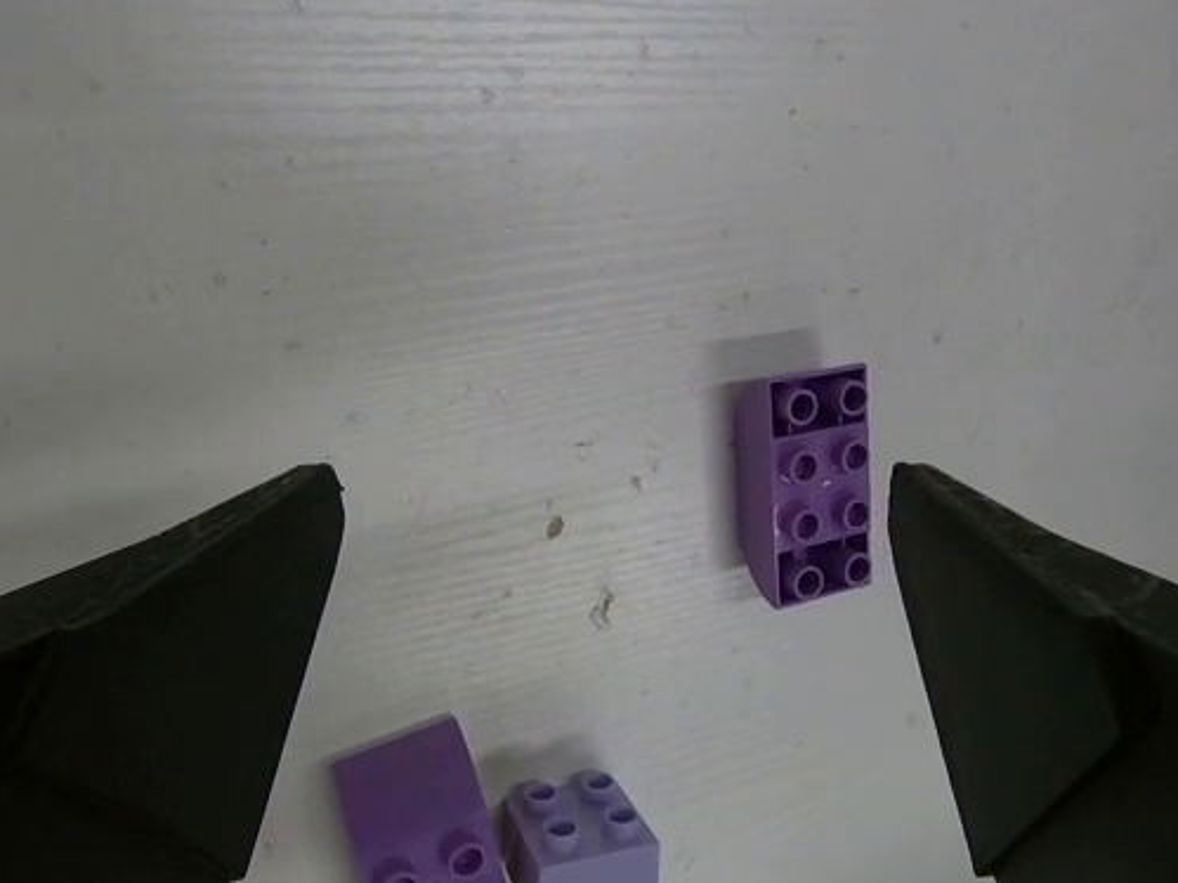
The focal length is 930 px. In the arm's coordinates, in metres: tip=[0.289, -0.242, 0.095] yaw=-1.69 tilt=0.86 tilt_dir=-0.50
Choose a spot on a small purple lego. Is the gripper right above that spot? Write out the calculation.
Small purple lego: pixel (581, 853)
Where the gripper would land: (484, 417)
Error right in the picture ≈ 0.014 m
Error up in the picture ≈ -0.104 m
Picture right, in the arm's axes = (cos(yaw), sin(yaw)) = (cos(-1.69), sin(-1.69)) = (-0.119, -0.993)
Picture up, in the arm's axes = (-sin(yaw), cos(yaw)) = (0.993, -0.119)
Move = error right × picture right + error up × picture up = 0.014 × (-0.119, -0.993) + (-0.104) × (0.993, -0.119) = (-0.105, -0.002) m
Goal = tip + move = (0.289, -0.242) + (-0.105, -0.002) = (0.184, -0.244) m
Length of the move = √((-0.105)² + (-0.002)²) = 0.105 m
Lined up (within 0.02 m)? 0.105 ≥ 0.02, so no
